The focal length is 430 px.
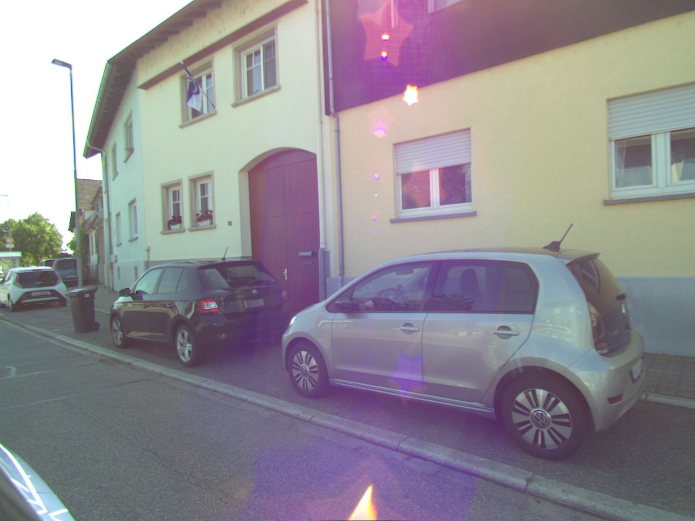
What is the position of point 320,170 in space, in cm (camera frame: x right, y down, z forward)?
(-53, -174, 866)

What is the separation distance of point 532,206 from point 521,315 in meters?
3.65

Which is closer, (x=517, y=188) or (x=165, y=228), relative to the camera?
(x=517, y=188)

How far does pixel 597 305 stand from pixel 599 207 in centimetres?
345

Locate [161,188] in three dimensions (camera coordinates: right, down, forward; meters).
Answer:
(-5.34, -2.02, 12.74)

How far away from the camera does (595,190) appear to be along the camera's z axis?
5709 mm

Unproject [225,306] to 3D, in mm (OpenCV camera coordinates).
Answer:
(-1659, 607, 5998)

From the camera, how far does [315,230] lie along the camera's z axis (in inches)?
367

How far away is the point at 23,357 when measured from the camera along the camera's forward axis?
7759 millimetres

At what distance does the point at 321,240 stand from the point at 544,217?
15.0 feet

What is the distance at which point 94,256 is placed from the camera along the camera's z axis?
104ft

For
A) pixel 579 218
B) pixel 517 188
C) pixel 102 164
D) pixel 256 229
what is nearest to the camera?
pixel 579 218

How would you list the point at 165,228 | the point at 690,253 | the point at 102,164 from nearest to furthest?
the point at 690,253 → the point at 165,228 → the point at 102,164

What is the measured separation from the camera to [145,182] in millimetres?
13407

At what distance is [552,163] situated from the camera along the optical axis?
604 cm

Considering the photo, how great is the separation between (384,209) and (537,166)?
8.83ft

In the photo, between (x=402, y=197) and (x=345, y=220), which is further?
(x=345, y=220)

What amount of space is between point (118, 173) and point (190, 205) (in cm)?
878

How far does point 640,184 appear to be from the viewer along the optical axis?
5.63m

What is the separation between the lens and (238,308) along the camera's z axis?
6.03 m

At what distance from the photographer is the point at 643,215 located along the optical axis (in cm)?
539

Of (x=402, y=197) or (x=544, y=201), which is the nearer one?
(x=544, y=201)

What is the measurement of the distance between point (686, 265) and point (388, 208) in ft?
14.5
